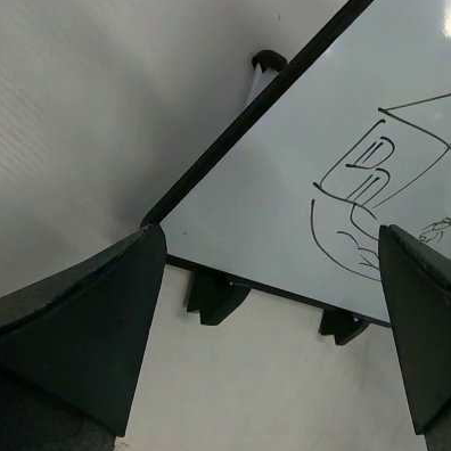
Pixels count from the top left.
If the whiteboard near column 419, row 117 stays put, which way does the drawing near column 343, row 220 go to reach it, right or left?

right

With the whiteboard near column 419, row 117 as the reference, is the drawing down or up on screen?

down

